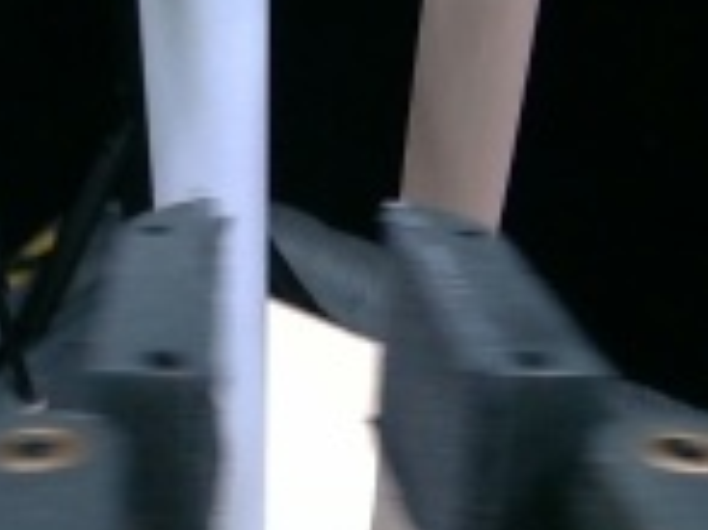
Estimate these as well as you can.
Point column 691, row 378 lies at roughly 149.4 cm from the camera.
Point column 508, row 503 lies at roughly 8.5 cm from the camera.
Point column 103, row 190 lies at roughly 164.0 cm from the camera.
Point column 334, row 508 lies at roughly 57.9 cm from the camera.
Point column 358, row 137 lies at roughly 168.5 cm from the camera.
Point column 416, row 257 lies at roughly 10.2 cm from the camera.
